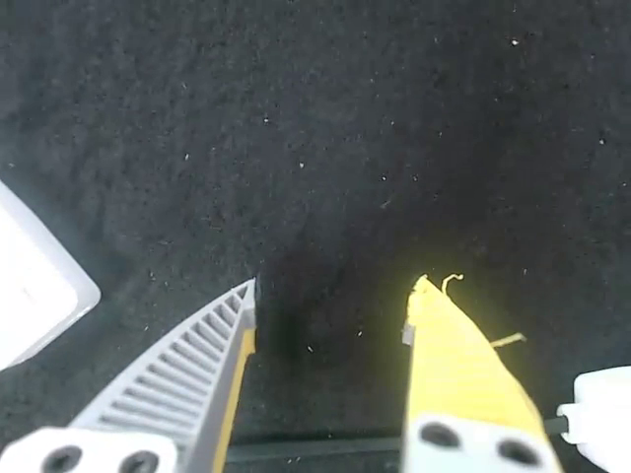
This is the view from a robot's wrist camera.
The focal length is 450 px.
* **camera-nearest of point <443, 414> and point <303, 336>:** point <443, 414>
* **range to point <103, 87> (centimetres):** 14.3
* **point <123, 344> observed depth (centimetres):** 14.0
